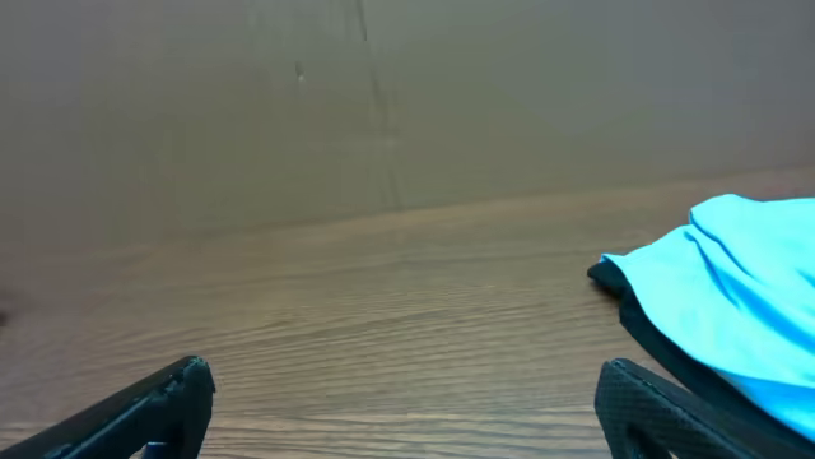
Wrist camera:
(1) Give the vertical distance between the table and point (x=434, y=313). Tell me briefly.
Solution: It's 0.0 cm up.
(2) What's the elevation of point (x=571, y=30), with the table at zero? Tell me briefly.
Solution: It's 21.9 cm up.
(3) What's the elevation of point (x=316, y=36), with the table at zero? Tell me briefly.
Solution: It's 26.9 cm up.
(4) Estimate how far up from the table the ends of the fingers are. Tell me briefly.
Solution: The tips are 18.6 cm up.
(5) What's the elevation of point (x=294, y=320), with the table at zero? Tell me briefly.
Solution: It's 0.0 cm up.
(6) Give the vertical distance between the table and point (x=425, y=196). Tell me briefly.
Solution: Its height is 2.1 cm.
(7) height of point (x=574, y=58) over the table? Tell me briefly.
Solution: It's 18.4 cm up.
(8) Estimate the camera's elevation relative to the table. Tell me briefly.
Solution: The camera is at 25.7 cm.
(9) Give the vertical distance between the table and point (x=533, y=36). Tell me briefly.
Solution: Its height is 21.9 cm.
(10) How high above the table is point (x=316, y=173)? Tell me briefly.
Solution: It's 8.2 cm up.
